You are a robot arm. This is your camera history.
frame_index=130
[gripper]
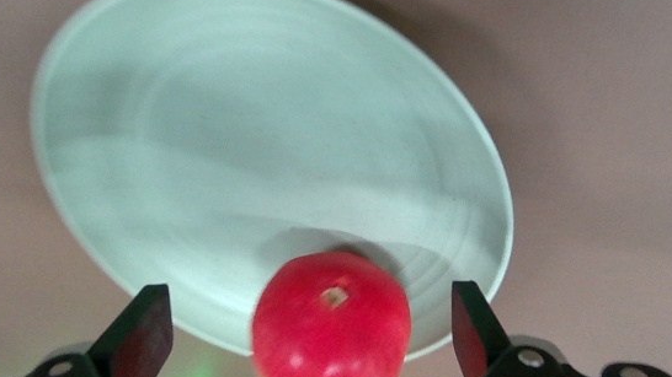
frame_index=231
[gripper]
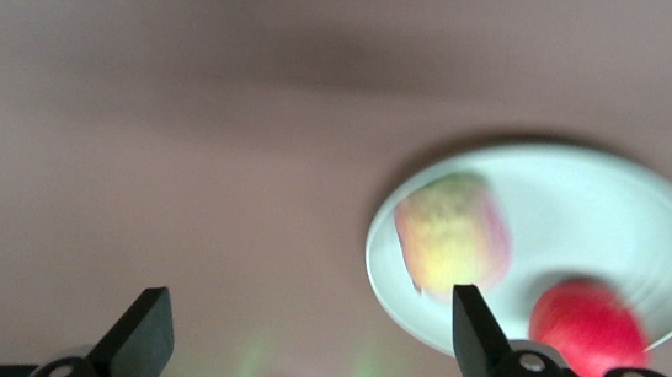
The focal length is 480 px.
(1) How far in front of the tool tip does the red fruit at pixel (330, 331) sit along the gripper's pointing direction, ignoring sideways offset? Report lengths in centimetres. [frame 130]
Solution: 2.3
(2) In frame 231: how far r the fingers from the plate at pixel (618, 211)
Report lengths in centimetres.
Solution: 24.6
